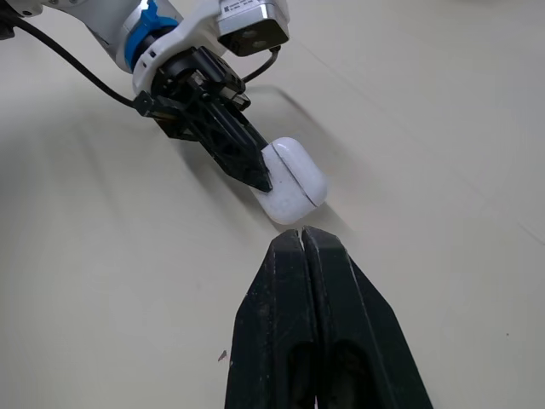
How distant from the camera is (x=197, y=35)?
0.203 m

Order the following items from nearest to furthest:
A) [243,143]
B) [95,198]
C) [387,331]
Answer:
[387,331]
[243,143]
[95,198]

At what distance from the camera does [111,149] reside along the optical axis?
27.7cm

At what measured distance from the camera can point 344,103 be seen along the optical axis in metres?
0.324

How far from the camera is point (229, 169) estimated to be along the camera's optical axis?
0.690 feet

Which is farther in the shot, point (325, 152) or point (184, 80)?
point (325, 152)

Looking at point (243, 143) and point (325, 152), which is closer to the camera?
point (243, 143)

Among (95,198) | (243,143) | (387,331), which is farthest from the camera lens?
(95,198)

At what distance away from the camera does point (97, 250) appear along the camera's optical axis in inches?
8.73

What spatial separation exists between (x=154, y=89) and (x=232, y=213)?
9.8 centimetres

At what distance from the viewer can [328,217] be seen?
240 mm

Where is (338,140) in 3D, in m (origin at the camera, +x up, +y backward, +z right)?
(0.060, -0.291, 0.059)

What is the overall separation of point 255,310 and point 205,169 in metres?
0.214

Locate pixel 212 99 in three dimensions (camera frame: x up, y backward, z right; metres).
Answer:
(0.068, -0.207, -0.037)

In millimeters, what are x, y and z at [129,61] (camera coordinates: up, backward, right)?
(100, -224, -97)

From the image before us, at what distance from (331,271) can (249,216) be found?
0.172 meters

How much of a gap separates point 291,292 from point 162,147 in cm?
24.4

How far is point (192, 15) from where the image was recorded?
0.197 meters

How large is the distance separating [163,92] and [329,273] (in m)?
0.184

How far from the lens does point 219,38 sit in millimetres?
203

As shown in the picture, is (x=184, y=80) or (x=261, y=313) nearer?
(x=261, y=313)

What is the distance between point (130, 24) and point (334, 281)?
228 millimetres

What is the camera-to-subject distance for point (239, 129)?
0.663 ft
